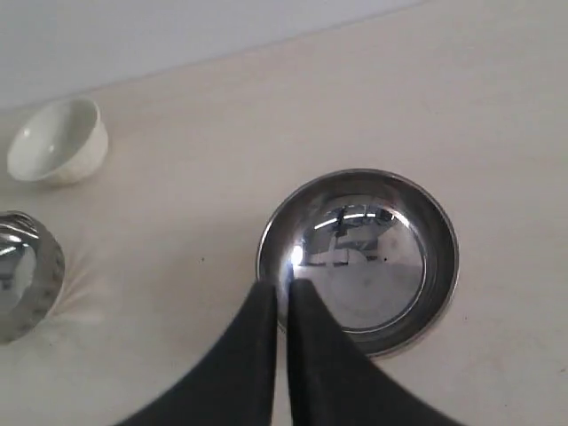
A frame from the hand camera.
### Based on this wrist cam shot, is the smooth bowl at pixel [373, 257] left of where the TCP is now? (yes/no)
No

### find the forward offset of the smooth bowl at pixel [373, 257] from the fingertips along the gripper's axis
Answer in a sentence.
The smooth bowl at pixel [373, 257] lies ahead of the gripper tips, along the gripper axis, by 7.8 in.

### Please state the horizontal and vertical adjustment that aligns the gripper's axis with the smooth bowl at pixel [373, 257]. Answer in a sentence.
Aligning the claw with the smooth bowl at pixel [373, 257] in gripper coordinates takes 2.9 in to the right and 3.6 in down.

